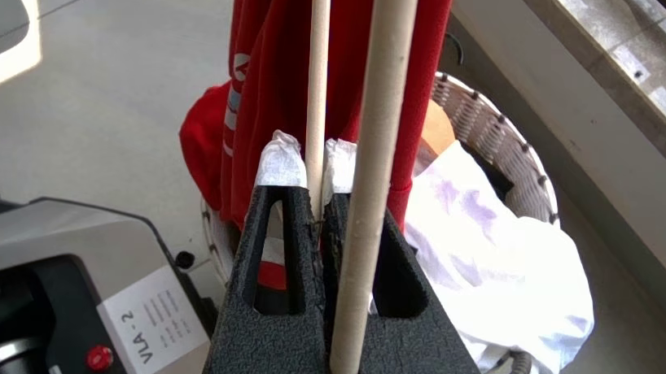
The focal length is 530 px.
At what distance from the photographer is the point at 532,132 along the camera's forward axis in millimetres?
966

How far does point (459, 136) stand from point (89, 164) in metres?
0.63

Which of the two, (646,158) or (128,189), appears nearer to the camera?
(646,158)

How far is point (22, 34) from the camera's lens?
988 mm

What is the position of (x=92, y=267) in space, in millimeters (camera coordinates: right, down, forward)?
(-291, 98, 613)

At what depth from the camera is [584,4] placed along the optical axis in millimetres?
747

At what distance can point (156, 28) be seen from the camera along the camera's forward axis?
1025mm

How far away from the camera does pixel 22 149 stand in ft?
2.97

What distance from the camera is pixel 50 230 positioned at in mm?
625

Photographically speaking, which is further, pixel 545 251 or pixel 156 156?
pixel 156 156

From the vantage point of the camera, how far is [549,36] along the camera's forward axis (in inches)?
31.47

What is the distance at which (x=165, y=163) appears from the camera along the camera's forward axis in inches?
36.38

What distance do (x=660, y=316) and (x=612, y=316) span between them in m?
0.07

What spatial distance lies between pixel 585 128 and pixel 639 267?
0.816ft

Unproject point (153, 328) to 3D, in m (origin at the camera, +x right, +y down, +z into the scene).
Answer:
(-0.208, 0.163, 0.596)

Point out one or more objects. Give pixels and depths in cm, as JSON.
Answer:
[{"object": "white label", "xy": [155, 323], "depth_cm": 59.7}]

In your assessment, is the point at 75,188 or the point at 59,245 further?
the point at 75,188

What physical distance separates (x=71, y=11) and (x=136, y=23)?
5.52 inches
